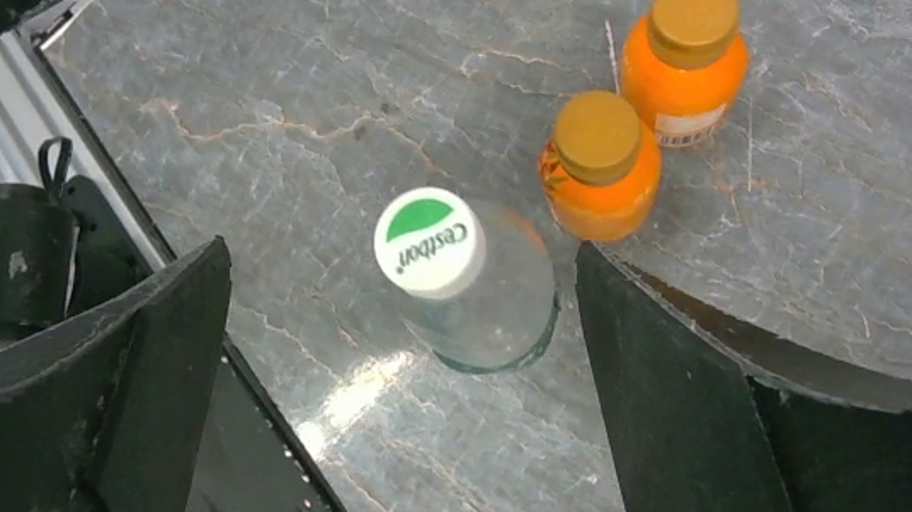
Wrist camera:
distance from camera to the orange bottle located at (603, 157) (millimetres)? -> roughly 302 millimetres
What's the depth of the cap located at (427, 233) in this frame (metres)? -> roughly 0.196 metres
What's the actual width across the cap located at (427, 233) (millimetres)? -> roughly 33 millimetres
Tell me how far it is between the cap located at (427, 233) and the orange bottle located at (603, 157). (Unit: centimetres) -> roughly 13.6 centimetres
